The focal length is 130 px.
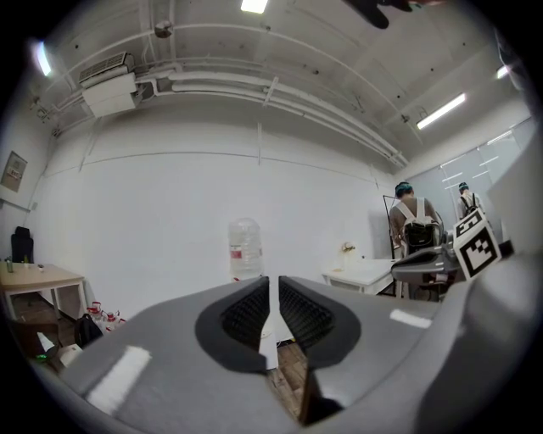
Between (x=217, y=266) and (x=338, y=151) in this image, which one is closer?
(x=217, y=266)

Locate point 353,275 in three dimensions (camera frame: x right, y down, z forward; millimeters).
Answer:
(768, 579, 1045)

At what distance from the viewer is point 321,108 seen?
1320mm

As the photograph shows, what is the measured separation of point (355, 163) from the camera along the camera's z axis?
6.816 ft

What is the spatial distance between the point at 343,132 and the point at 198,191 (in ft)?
7.02

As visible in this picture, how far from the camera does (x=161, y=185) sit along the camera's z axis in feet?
3.26

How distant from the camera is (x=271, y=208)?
1.31m

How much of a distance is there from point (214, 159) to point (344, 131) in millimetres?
1905

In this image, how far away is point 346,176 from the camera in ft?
6.11

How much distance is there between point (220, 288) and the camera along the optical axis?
3.26 inches

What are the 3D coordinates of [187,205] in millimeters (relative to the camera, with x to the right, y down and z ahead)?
(-791, -90, 1047)

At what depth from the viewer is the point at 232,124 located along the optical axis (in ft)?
4.63

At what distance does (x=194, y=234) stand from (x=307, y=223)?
1.15 meters

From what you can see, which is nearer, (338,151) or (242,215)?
(242,215)

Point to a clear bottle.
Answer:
[244,247]

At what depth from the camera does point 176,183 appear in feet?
3.45

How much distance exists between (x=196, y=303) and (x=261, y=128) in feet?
6.34

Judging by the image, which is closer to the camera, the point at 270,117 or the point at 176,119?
the point at 176,119
